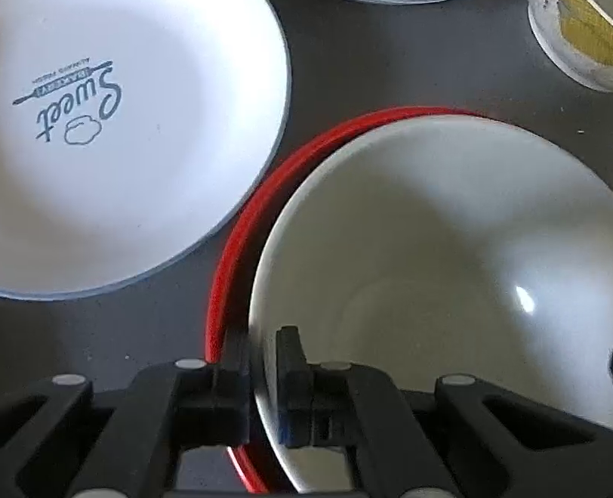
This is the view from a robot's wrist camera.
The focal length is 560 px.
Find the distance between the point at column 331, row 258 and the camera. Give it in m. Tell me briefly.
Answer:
Along the camera's viewing axis, the point at column 331, row 258 is 0.183 m out.
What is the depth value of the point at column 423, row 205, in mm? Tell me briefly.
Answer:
The point at column 423, row 205 has a depth from the camera of 195 mm.
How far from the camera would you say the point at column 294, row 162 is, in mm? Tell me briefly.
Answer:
Looking through the camera, the point at column 294, row 162 is about 187 mm away.
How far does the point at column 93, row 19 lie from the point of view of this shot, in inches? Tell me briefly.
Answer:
The point at column 93, row 19 sits 10.5 in from the camera.
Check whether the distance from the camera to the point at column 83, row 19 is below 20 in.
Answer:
yes
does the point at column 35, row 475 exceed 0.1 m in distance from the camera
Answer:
no
